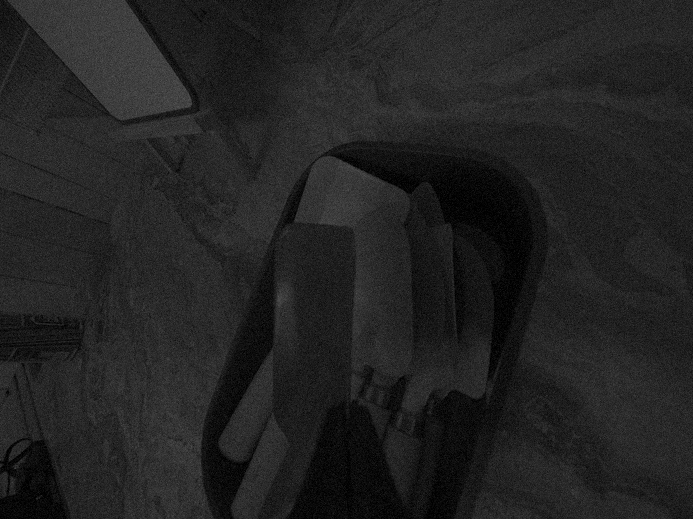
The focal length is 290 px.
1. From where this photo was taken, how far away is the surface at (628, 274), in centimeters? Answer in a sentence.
The range from the camera to the surface at (628, 274) is 16.2cm.
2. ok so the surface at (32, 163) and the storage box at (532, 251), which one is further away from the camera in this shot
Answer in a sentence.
When the surface at (32, 163) and the storage box at (532, 251) are compared by camera distance, the farther is the surface at (32, 163).
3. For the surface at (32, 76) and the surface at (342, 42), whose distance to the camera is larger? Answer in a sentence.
Of the surface at (32, 76) and the surface at (342, 42), the more distant from the viewpoint is the surface at (32, 76).
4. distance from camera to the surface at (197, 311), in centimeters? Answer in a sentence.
Looking through the camera, the surface at (197, 311) is about 34.4cm away.
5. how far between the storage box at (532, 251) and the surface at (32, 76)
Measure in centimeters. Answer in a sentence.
Between the storage box at (532, 251) and the surface at (32, 76), the distance is 61.7cm.
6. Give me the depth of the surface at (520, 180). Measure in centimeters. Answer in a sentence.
Seen from the camera, the surface at (520, 180) lies at a depth of 13.9cm.
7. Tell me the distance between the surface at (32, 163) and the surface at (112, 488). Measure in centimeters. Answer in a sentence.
The Euclidean distance from the surface at (32, 163) to the surface at (112, 488) measures 50.8cm.
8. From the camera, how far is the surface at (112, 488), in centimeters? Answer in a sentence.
Looking through the camera, the surface at (112, 488) is about 34.4cm away.
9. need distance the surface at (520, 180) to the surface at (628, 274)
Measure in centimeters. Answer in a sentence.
The surface at (520, 180) and the surface at (628, 274) are 8.9cm apart.
